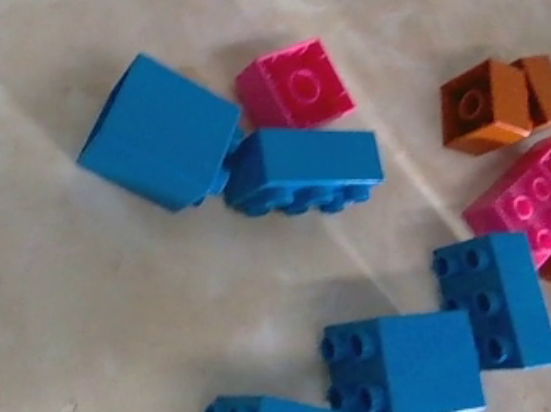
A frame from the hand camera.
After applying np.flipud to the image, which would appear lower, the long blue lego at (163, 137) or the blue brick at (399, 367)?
the long blue lego
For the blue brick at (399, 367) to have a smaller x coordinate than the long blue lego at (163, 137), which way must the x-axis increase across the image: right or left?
left
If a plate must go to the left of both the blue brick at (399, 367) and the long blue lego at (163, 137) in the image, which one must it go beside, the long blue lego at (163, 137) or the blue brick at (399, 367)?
the long blue lego
